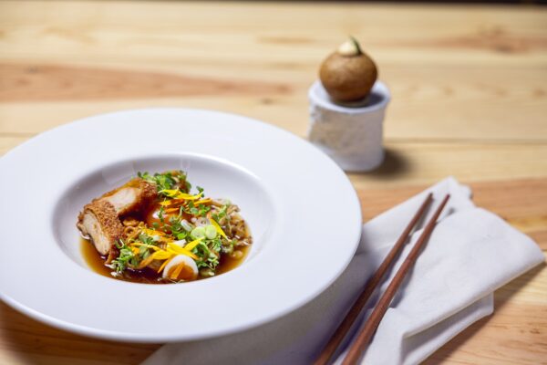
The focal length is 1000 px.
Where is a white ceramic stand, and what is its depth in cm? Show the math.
Location: (349, 128)
Endpoints: (310, 88), (382, 160)
Size in the image = √((382 − 310)² + (160 − 88)²) = 102 px
Real size ≈ 9.6 cm
Distance = focal length × real size ÷ size in the image = 1000 × 9.6 ÷ 102 = 94.1 cm
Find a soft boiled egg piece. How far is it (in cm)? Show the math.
Location: (180, 268)
Endpoints: (163, 269), (197, 267)
Size in the image = √((197 − 163)² + (269 − 267)²) = 34 px
Real size ≈ 2.6 cm
Distance = focal length × real size ÷ size in the image = 1000 × 2.6 ÷ 34 = 76.5 cm
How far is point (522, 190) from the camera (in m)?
0.95
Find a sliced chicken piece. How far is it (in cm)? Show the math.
Location: (131, 196)
Endpoints: (98, 200), (156, 189)
Size in the image = √((156 − 98)² + (200 − 189)²) = 59 px
Real size ≈ 4.8 cm
Distance = focal length × real size ÷ size in the image = 1000 × 4.8 ÷ 59 = 81.4 cm
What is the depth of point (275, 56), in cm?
121.4
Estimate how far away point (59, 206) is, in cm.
81.2
